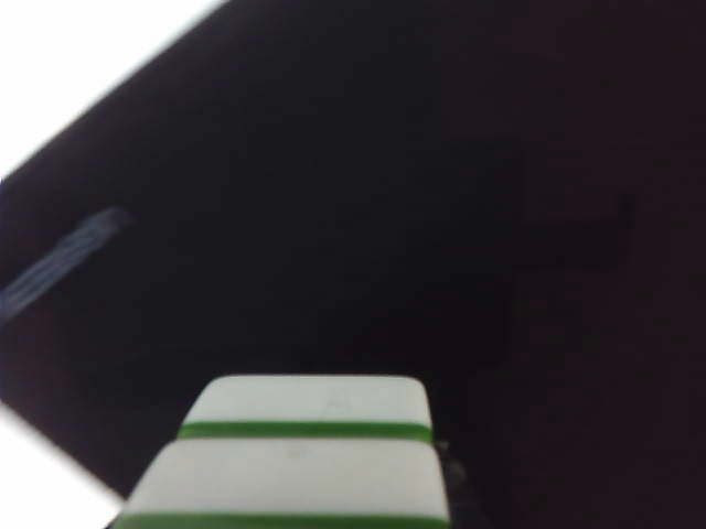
the point at column 24, row 223 depth: 12.1 centimetres
the point at column 544, row 207 camera range: 13.8 centimetres
depth at the point at column 217, row 22: 11.4 centimetres
